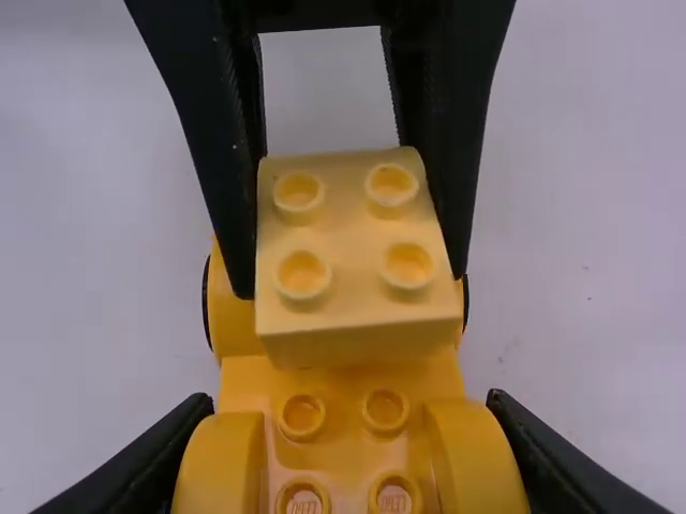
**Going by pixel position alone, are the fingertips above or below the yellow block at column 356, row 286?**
below

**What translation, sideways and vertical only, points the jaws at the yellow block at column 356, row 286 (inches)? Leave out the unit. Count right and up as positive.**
0.1, 1.5

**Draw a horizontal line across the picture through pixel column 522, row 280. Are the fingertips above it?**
no

